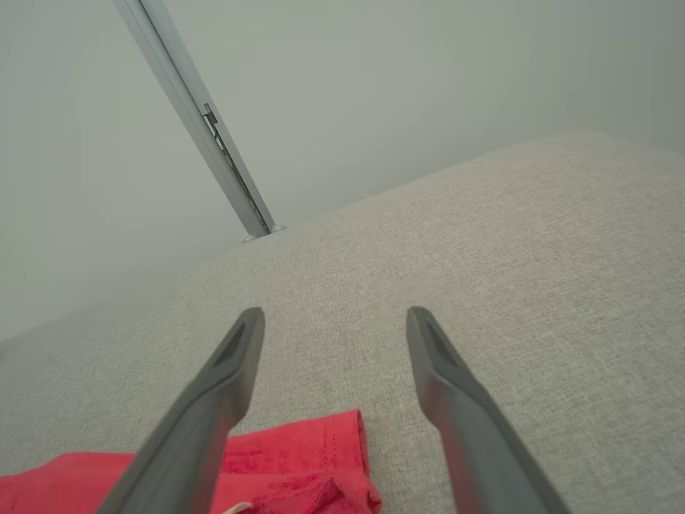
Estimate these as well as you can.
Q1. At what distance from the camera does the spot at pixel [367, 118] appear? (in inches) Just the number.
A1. 26.8

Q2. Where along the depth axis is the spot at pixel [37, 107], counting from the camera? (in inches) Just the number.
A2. 24.1

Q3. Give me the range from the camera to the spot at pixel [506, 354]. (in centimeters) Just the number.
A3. 18.8

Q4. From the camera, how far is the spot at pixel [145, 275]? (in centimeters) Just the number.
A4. 80.7

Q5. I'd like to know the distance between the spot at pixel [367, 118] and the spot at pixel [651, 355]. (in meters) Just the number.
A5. 0.605

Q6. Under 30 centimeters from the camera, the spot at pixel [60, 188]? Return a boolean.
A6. false

